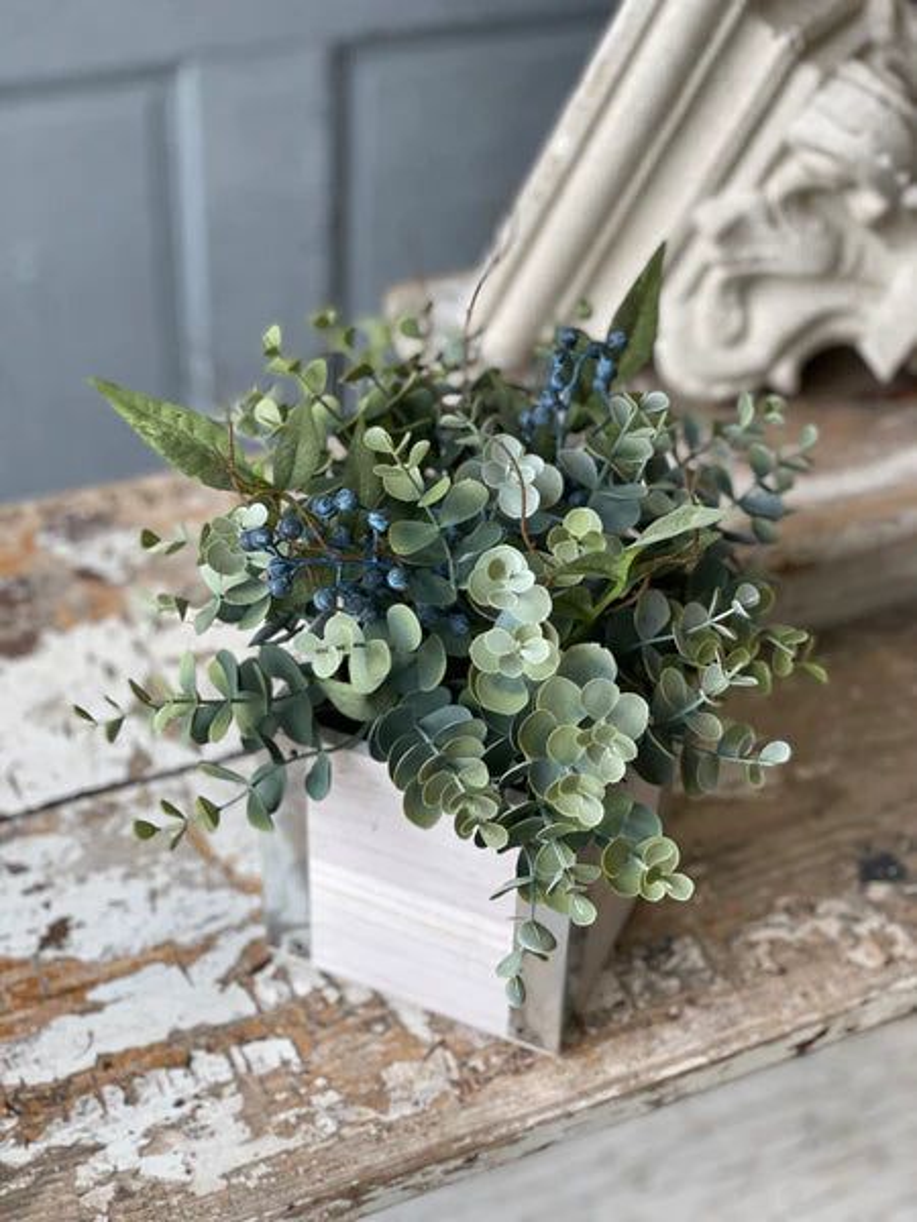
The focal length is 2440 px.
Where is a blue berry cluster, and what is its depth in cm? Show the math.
Location: (331, 552)
Opposite edges: (243, 530), (406, 577)
Apparent size = sqrt((406 - 243)**2 + (577 - 530)**2) = 170 px
Physical size ~ 5.8 cm
Depth = focal length * physical size / apparent size = 2440 * 5.8 / 170 = 83.2 cm
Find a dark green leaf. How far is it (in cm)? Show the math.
Location: (178, 436)
Opposite edges: (92, 379), (251, 477)
Apparent size = sqrt((251 - 92)**2 + (477 - 379)**2) = 187 px
Physical size ~ 6.3 cm
Depth = focal length * physical size / apparent size = 2440 * 6.3 / 187 = 82.2 cm
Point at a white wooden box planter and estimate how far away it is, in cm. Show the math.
Location: (424, 909)
Opposite edges: (274, 836), (587, 990)
Apparent size = sqrt((587 - 274)**2 + (990 - 836)**2) = 349 px
Physical size ~ 13.2 cm
Depth = focal length * physical size / apparent size = 2440 * 13.2 / 349 = 92.3 cm
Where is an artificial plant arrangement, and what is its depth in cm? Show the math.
Location: (483, 595)
Opposite edges: (98, 387), (820, 675)
Apparent size = sqrt((820 - 98)**2 + (675 - 387)**2) = 777 px
Physical size ~ 27.0 cm
Depth = focal length * physical size / apparent size = 2440 * 27.0 / 777 = 84.8 cm
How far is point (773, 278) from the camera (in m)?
1.219
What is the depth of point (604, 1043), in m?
0.947
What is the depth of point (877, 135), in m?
1.148
